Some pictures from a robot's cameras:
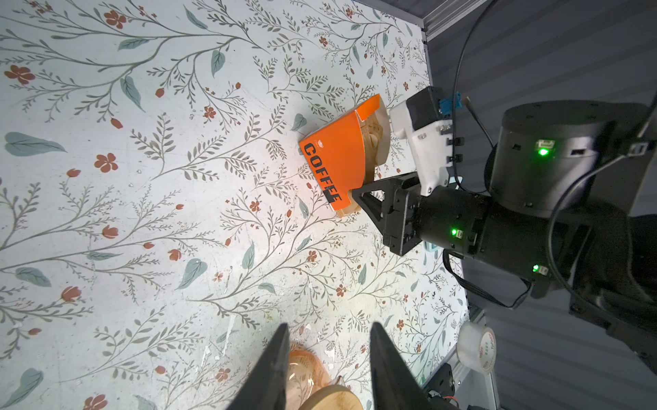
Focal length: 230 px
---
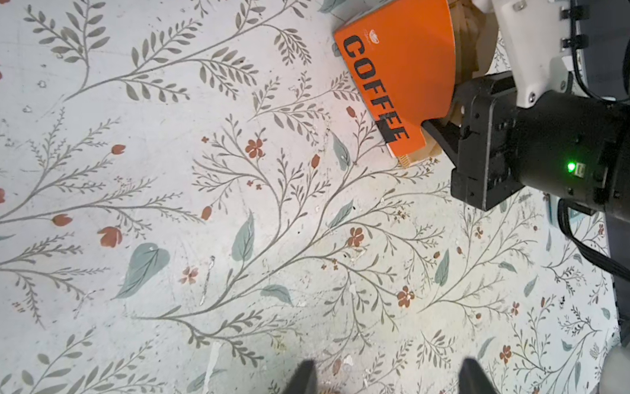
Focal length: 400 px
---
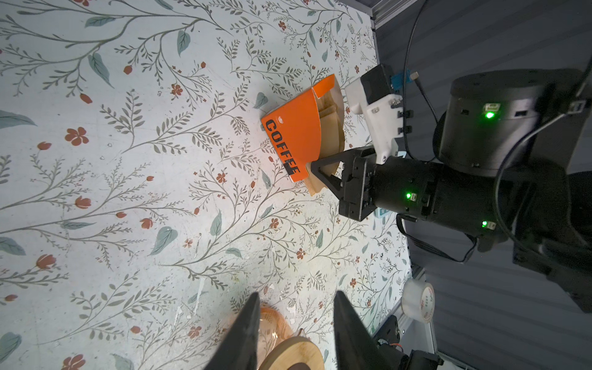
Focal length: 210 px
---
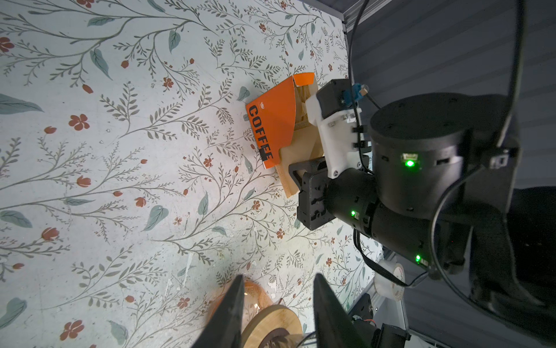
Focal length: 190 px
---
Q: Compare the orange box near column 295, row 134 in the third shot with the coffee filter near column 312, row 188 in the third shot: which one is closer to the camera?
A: The orange box is in front.
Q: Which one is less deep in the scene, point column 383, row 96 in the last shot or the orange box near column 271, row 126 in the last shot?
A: The orange box near column 271, row 126 in the last shot is closer.
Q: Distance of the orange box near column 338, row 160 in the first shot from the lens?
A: About 29.5 centimeters.
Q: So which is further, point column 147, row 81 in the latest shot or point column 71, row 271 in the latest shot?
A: Looks like point column 147, row 81 in the latest shot.
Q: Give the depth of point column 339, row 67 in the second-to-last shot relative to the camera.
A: 45.5 centimeters.
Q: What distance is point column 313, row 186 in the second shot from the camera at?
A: Approximately 31.5 centimeters.
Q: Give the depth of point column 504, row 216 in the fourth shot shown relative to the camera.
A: Roughly 11.2 centimeters.
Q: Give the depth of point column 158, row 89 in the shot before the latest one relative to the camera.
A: Close to 24.6 centimeters.
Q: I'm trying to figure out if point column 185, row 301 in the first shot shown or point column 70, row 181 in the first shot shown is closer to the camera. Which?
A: Going with point column 70, row 181 in the first shot shown.
